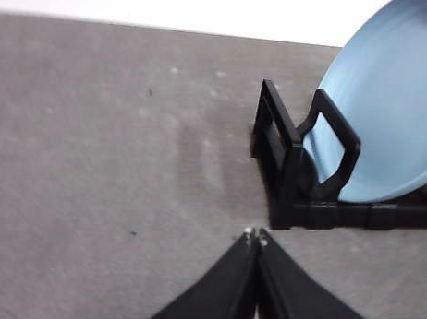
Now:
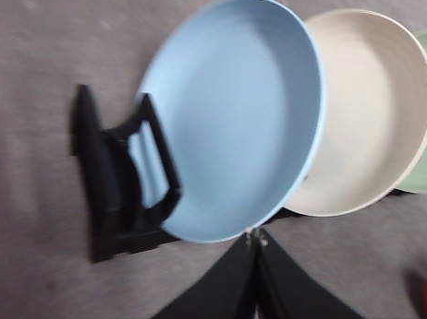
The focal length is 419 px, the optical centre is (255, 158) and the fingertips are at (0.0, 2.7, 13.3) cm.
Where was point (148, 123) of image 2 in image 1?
[321, 114]
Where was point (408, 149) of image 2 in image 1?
out of view
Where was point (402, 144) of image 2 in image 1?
out of view
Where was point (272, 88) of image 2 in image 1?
out of view
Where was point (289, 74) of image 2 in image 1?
out of view
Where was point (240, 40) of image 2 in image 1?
[417, 29]
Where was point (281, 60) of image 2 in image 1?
out of view
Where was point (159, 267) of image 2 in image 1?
[336, 245]
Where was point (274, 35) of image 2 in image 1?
out of view
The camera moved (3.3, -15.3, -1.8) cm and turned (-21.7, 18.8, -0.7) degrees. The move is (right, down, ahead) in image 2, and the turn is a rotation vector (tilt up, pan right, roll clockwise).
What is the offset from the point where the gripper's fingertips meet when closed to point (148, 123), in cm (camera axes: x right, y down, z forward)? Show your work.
In image 1: (321, 114)
Lens distortion: small
Corrected for the turn = (321, 114) rotated by (21.7, -18.8, 0.7) degrees = (182, -64)
Parallax in y = -64 - 123 = -187 px
Pixels from centre = -64 - 158 = -222 px
Depth = (focal length * move down - pixels from centre * move ahead) / parallax = (419 * (-15.3) - (-222) * (-1.8)) / (-187) = (-6410.7 - 399.6) / (-187) = -6810.3 / (-187) = 36.4 cm
Right of the camera = (x - centre x) * depth / focal length = (148 - 255) * 36.4 / 419 = -9.3 cm
Down from the camera = (y - centre y) * depth / focal length = (123 - 158) * 36.4 / 419 = -3.0 cm
From the fingertips = (right, down, depth) - fingertips = (-9.3, -3.0, 36.4) - (0.0, 2.7, 13.3) = (-9.3, -5.7, 23.1) cm
Is that point where the fingertips would close? no
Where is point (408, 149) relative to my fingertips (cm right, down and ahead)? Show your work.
In image 1: out of view, so can't triangulate
Depth: about 35.6 cm
Right of the camera = (x - centre x) * depth / focal length = (408 - 255) * 35.6 / 419 = 13.0 cm
Down from the camera = (y - centre y) * depth / focal length = (149 - 158) * 35.6 / 419 = -0.8 cm
From the fingertips = (right, down, depth) - fingertips = (13.0, -0.8, 35.6) - (0.0, 2.7, 13.3) = (13.0, -3.5, 22.3) cm
Is that point where the fingertips would close? no
